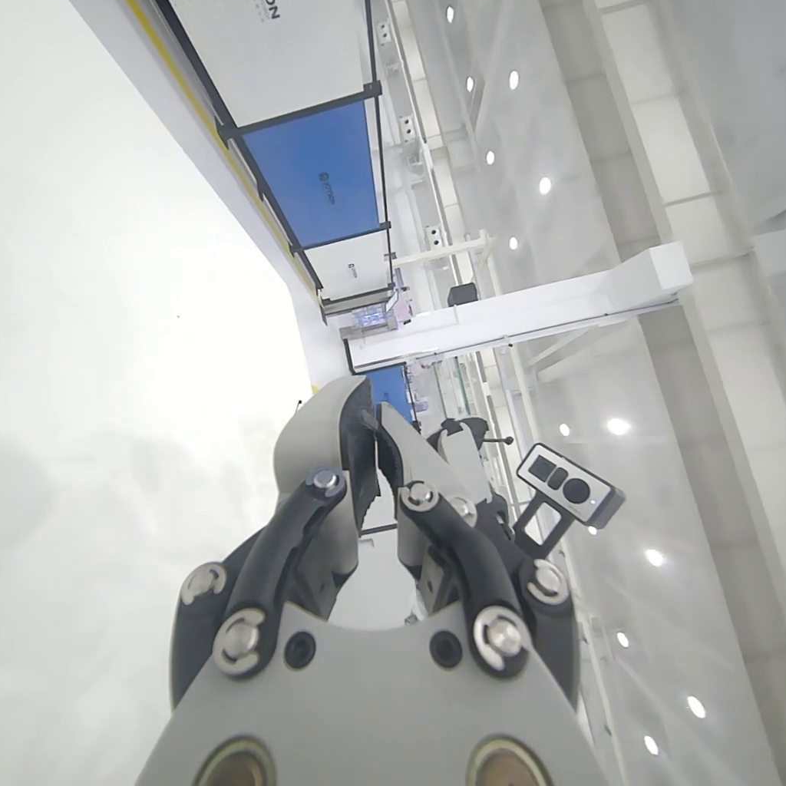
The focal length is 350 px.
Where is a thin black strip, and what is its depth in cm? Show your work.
Location: (374, 89)
Edge pixels: (224, 135), (380, 87)
Size in pixels = sqrt((380 - 224)^2 + (135 - 87)^2) = 163 px
Actual size: about 85.0 cm
Depth = focal length * actual size / size in pixels = 350 * 85.0 / 163 = 182.5 cm
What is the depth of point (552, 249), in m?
3.61
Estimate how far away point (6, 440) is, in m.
0.15
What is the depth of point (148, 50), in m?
1.27
